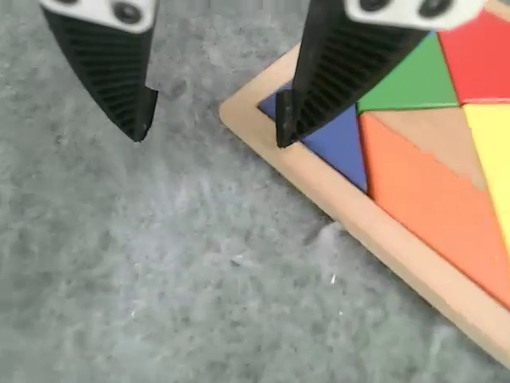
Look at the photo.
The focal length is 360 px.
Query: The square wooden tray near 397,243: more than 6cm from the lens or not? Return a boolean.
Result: true
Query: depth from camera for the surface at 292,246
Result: It's 14cm away.
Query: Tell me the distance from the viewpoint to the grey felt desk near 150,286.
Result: It's about 13cm away.
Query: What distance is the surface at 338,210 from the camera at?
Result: Roughly 13cm from the viewpoint.
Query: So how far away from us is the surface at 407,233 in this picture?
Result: The surface at 407,233 sits about 12cm away.
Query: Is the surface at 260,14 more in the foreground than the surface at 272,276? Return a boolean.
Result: false
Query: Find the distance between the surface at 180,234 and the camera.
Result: Around 14cm.
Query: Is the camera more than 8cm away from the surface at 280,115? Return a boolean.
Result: true
